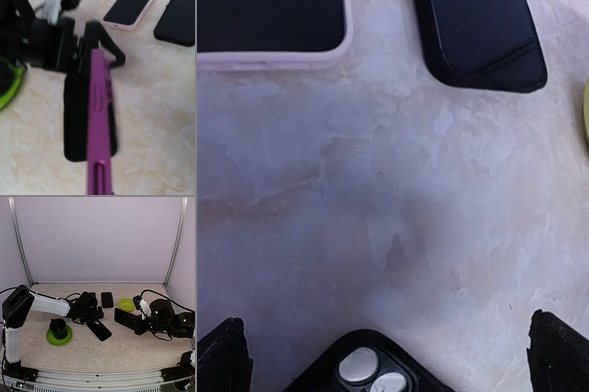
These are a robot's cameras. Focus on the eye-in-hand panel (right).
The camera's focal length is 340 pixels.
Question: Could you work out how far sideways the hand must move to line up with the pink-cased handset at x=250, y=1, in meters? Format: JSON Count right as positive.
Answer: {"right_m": -0.048}

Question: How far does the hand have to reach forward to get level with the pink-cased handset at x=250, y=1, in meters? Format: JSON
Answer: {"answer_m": 0.056}

